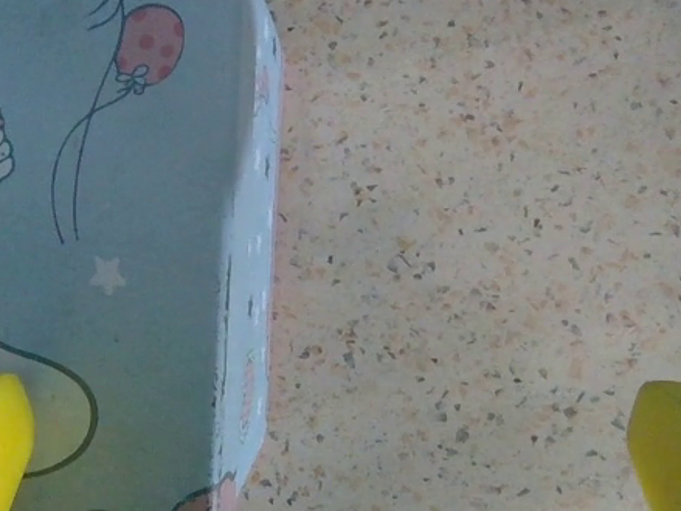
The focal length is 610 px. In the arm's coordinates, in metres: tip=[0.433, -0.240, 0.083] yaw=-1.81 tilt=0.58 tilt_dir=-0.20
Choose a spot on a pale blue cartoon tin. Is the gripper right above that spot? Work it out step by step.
Pale blue cartoon tin: at (24, 129)
Where the gripper would land: (335, 343)
Offset right in the image ≈ -0.049 m
Offset up in the image ≈ 0.044 m
Image right, in the arm's axes = (cos(yaw), sin(yaw)) = (cos(-1.81), sin(-1.81)) = (-0.237, -0.972)
Image up, in the arm's axes = (-sin(yaw), cos(yaw)) = (0.972, -0.237)
Move = offset right · image right + offset up · image up = -0.049 · (-0.237, -0.972) + 0.044 · (0.972, -0.237) = (0.054, 0.037) m
Target = tip + move = (0.433, -0.240) + (0.054, 0.037) = (0.487, -0.203) m
Length of the move = √(0.054² + 0.037²) = 0.065 m
Lined up (within 0.02 m)? 0.065 ≥ 0.02, so no
